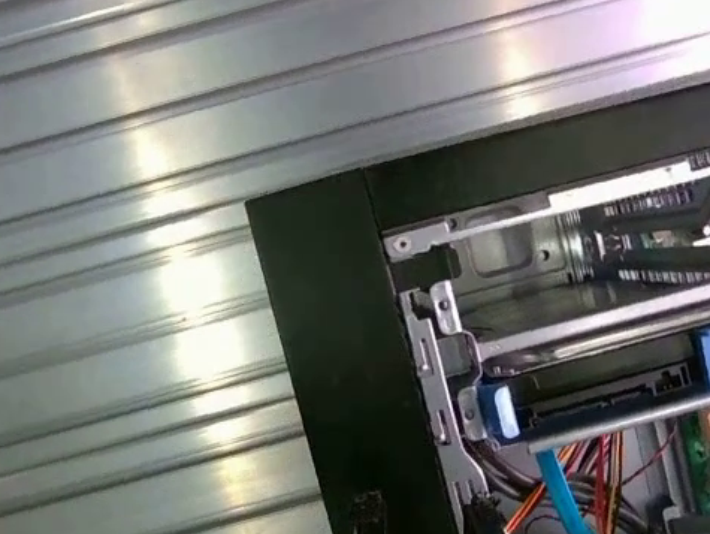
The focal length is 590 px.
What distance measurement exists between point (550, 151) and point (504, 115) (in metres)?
0.18

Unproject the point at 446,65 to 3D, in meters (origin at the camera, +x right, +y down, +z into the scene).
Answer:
(0.053, -0.116, 0.343)

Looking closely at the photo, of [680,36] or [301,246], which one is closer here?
[301,246]

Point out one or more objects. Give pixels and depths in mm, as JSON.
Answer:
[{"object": "drive cage", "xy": [513, 256], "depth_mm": 343}]

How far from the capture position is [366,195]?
16.9 centimetres

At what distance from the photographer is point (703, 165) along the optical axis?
0.586 feet

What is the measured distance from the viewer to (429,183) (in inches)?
6.67

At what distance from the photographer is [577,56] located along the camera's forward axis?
34.4 centimetres

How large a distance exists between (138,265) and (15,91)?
12.0cm

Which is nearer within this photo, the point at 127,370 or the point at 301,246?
the point at 301,246

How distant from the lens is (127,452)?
13.46 inches

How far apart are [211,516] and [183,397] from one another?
0.239 feet

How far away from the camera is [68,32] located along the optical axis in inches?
13.37

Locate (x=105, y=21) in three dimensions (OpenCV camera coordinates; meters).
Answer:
(-0.142, -0.139, 0.340)

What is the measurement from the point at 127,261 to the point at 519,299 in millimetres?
223

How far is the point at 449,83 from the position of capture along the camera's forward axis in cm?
34.3

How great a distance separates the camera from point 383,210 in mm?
170
